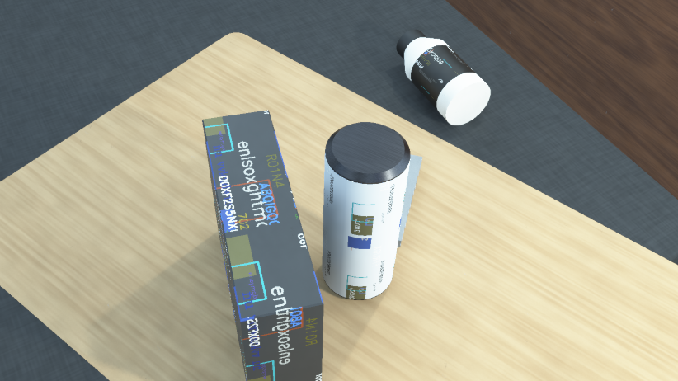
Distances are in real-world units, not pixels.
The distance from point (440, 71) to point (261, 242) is 297mm.
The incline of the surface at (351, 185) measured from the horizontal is 90 deg.
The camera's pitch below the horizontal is 48 deg.
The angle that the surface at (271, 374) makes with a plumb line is 0 deg.
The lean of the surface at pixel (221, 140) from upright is 90 deg.
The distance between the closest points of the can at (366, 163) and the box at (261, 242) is 24mm.
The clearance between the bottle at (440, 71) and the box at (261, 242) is 180mm.
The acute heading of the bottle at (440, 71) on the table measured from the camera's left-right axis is 62 deg.
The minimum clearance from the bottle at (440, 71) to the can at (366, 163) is 150mm.
